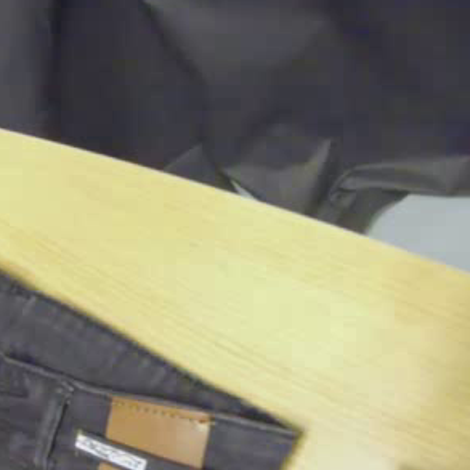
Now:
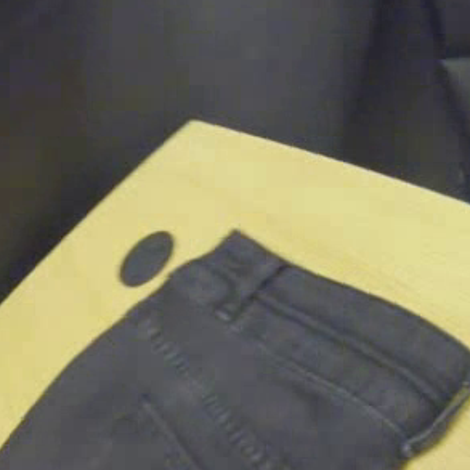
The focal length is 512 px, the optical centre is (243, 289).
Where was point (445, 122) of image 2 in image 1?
[156, 49]
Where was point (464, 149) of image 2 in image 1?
[177, 70]
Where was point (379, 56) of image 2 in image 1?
[67, 10]
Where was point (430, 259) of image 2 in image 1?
[13, 212]
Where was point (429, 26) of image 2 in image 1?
out of view
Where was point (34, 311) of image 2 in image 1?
out of view
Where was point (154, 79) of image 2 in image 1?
out of view
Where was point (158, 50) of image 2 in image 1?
out of view
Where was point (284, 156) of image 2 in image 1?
out of view
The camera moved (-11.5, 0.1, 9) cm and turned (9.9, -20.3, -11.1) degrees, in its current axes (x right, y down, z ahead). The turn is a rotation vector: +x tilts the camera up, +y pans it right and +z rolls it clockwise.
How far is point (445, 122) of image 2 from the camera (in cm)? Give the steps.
In image 1: (156, 49)
Lens distortion: too large to triangulate
Estimated depth ≈ 75.6 cm
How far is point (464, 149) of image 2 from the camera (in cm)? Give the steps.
In image 1: (177, 70)
Lens distortion: too large to triangulate
Estimated depth ≈ 79.4 cm
